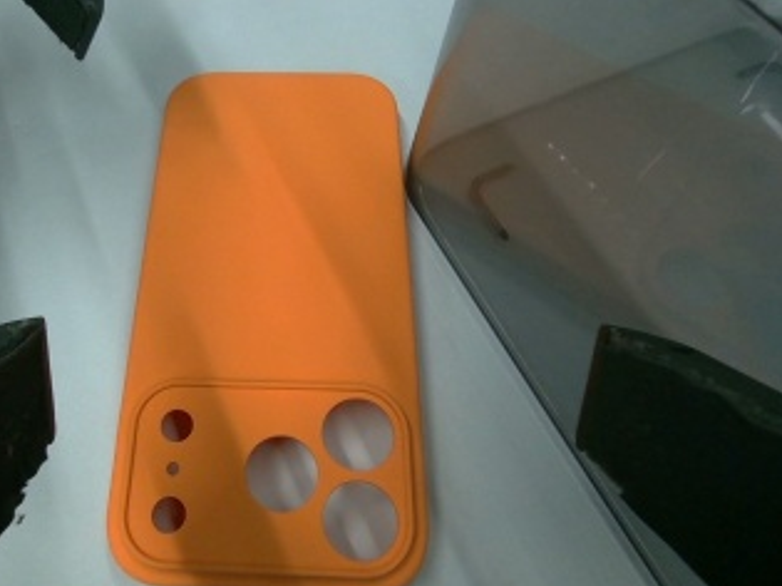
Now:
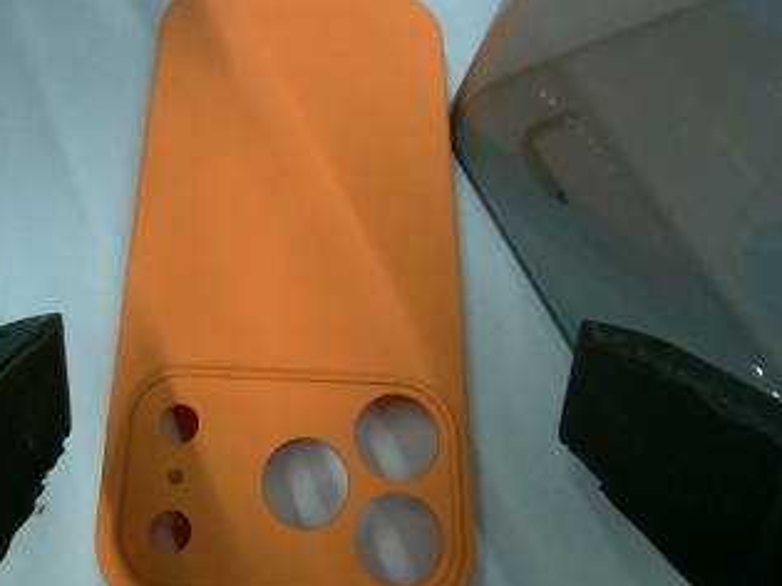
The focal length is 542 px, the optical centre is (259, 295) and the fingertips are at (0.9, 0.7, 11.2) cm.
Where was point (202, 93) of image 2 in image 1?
[198, 158]
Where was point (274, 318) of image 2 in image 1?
[256, 338]
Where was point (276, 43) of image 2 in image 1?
[258, 116]
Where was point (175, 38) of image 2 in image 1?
[177, 116]
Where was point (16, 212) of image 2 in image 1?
[45, 260]
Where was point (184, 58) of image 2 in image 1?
[184, 131]
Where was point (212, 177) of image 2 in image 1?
[205, 224]
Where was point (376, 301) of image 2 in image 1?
[340, 322]
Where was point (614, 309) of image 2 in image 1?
[554, 327]
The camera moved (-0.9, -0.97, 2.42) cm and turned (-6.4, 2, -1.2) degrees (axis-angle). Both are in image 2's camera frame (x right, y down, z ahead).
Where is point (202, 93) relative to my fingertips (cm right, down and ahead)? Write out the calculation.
Match in image 1: (198, 158)
Lens distortion: small
Without the rotation = (198, 158) rotated by (6.4, -2, 1.2) degrees = (180, 89)
Shift in x = 180 - 202 = -22 px
Pixels from centre = 180 - 259 = -79 px
Depth = (focal length · move right - pixels from centre · move ahead) / shift = (542 · (-0.9) - (-79) · 2.42) / (-22) = (-487.8 - (-191.18)) / (-22) = -296.62 / (-22) = 13.5 cm
Right of the camera = (x - centre x) · depth / focal length = (202 - 259) · 13.5 / 542 = -1.4 cm
Down from the camera = (y - centre y) · depth / focal length = (93 - 295) · 13.5 / 542 = -5.0 cm
Offset = (right, down, depth) - fingertips = (-1.4, -5.0, 13.5) - (0.9, 0.7, 11.2) = (-2.3, -5.7, 2.3) cm
Between the fingers? no
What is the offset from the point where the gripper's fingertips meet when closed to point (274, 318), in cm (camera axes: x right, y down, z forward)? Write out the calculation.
Match in image 1: (256, 338)
Lens distortion: small
Without the rotation = (256, 338) rotated by (6.4, -2, 1.2) degrees = (237, 277)
Shift in y = 277 - 318 = -41 px
Pixels from centre = 277 - 295 = -18 px
Depth = (focal length · move down - pixels from centre · move ahead) / shift = (542 · (-0.97) - (-18) · 2.42) / (-41) = (-525.74 - (-43.56)) / (-41) = -482.18 / (-41) = 11.8 cm
Right of the camera = (x - centre x) · depth / focal length = (274 - 259) · 11.8 / 542 = 0.3 cm
Down from the camera = (y - centre y) · depth / focal length = (318 - 295) · 11.8 / 542 = 0.5 cm
Offset = (right, down, depth) - fingertips = (0.3, 0.5, 11.8) - (0.9, 0.7, 11.2) = (-0.6, -0.2, 0.6) cm
Between the fingers? maybe
